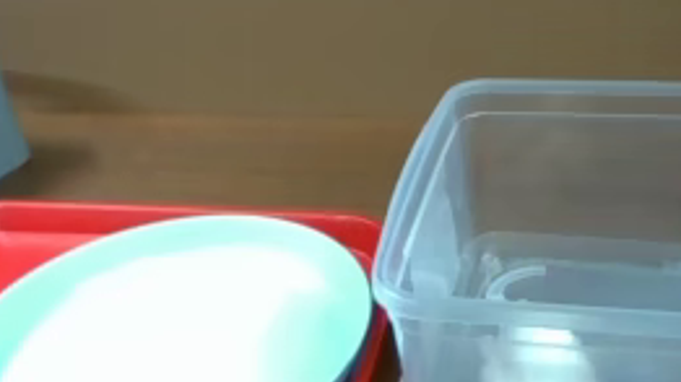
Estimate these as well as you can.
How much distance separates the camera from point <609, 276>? That's 42.1 cm.
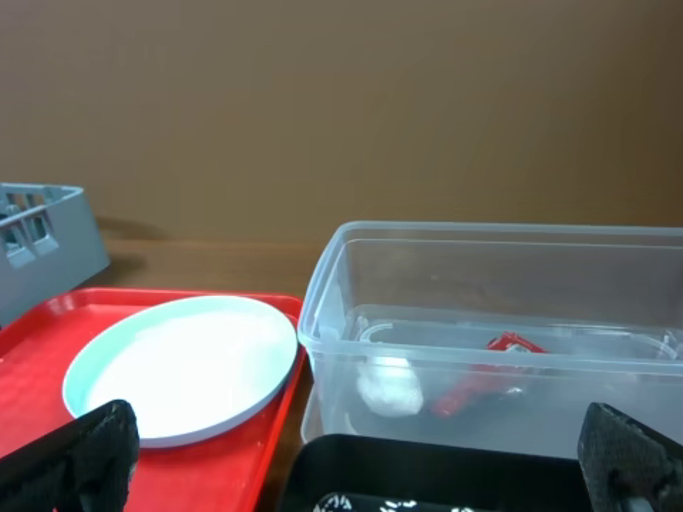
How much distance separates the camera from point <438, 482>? That's 26.2 cm.
